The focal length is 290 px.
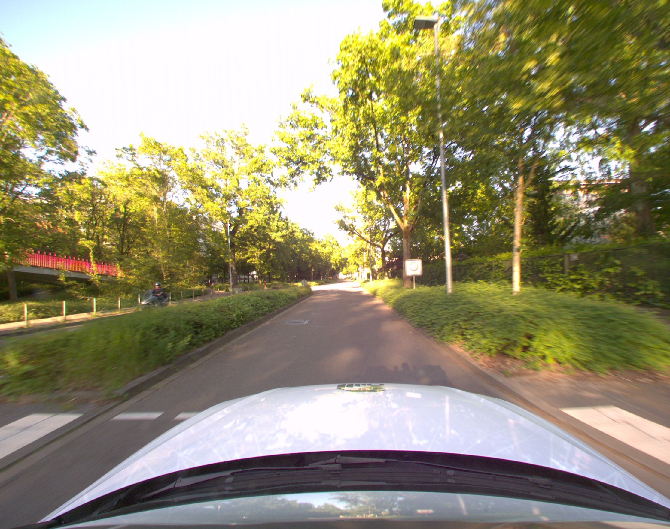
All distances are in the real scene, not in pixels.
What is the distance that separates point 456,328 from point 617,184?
7.41 m

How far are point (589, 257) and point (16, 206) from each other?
26935 millimetres

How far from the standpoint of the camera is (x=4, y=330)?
485 inches

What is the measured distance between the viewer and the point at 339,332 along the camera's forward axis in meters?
8.03

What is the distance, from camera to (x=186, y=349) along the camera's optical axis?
5413 millimetres

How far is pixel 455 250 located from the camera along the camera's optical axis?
30187 millimetres

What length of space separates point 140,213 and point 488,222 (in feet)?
139

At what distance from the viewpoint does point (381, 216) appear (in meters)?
24.5

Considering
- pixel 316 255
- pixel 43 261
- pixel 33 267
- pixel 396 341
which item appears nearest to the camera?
pixel 396 341

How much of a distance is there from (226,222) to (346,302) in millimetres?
22956

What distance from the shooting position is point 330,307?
48.7ft

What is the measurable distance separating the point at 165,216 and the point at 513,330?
3282 centimetres

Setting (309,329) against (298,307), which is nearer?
(309,329)

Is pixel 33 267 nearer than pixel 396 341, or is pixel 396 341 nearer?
pixel 396 341

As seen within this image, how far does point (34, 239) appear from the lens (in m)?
15.1

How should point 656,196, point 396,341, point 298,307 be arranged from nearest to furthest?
point 396,341 < point 656,196 < point 298,307

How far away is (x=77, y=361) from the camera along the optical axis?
424 cm

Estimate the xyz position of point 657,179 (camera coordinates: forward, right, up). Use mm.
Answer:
(7545, 9022, 2356)

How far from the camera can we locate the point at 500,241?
19393 mm

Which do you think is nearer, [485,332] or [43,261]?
[485,332]

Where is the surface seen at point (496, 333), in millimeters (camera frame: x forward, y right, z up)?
(4513, 2637, -1100)

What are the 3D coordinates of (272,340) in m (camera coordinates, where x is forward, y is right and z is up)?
(7.23, -1.50, -1.85)

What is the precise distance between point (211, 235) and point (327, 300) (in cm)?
1426
